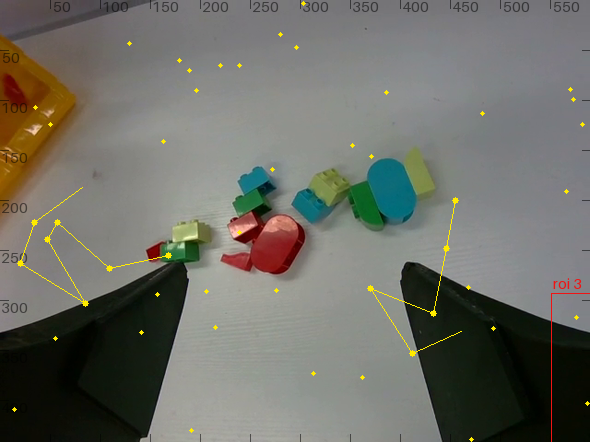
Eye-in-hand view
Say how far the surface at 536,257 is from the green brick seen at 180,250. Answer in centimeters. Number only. 35.7
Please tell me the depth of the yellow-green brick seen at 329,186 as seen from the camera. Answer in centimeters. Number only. 36.6
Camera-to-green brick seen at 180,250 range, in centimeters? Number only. 39.5
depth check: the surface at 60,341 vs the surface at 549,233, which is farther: surface at 549,233
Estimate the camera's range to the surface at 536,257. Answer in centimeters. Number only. 33.9
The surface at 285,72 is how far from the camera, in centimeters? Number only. 44.6
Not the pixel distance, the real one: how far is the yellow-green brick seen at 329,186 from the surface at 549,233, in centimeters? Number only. 21.3
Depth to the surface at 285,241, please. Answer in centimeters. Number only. 36.8
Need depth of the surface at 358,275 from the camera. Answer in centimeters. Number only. 37.5
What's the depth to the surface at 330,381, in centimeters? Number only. 35.9
